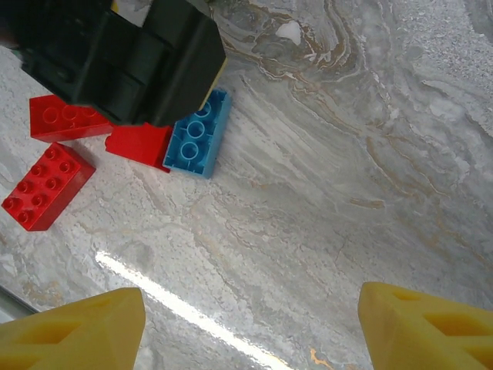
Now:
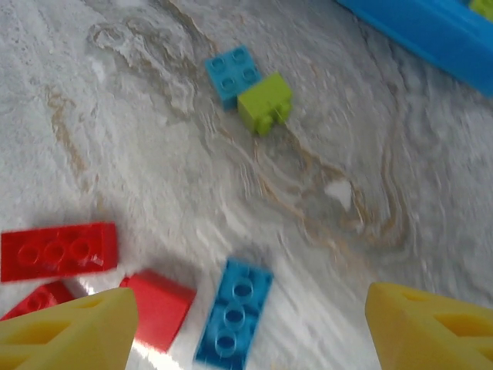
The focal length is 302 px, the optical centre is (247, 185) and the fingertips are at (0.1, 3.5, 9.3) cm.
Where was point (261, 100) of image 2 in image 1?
out of view
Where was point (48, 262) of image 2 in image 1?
[65, 121]
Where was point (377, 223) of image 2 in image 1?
[327, 50]
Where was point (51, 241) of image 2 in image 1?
[67, 105]
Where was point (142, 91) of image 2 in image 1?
out of view
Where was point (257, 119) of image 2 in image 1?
out of view
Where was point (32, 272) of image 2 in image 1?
[54, 129]
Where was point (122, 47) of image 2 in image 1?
out of view
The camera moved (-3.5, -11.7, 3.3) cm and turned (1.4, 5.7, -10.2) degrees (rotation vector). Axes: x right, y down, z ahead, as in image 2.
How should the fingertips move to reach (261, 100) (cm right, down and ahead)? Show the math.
In image 1: out of view, so can't triangulate
Depth by eye ≈ 19.2 cm
Right of the camera = (x - centre x) × depth / focal length = (261 - 247) × 19.2 / 302 = 0.9 cm
Down from the camera = (y - centre y) × depth / focal length = (100 - 185) × 19.2 / 302 = -5.4 cm
From the fingertips = (right, down, depth) - fingertips = (0.9, -5.4, 19.2) - (0.1, 3.5, 9.3) = (0.8, -8.9, 9.9) cm
Would the fingertips close on that exact spot? no
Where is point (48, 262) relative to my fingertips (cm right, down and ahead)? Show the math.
In image 1: (65, 121)
Lens distortion: small
With the camera's turn undone = (65, 121) rotated by (-1.4, -5.7, 10.2) degrees = (38, 89)
Parallax in y = 89 - 262 = -173 px
Pixels from centre = 89 - 185 = -96 px
Depth = (focal length × move down - pixels from centre × move ahead) / parallax = (302 × (-11.7) - (-96) × 3.3) / (-173) = (-3533.4 - (-316.8)) / (-173) = -3216.6 / (-173) = 18.6 cm
Right of the camera ≈ -12.5 cm
Down from the camera ≈ 4.8 cm
From the fingertips = (right, down, depth) - fingertips = (-12.5, 4.8, 18.6) - (0.1, 3.5, 9.3) = (-12.6, 1.3, 9.3) cm
Would the fingertips close on that exact spot? no
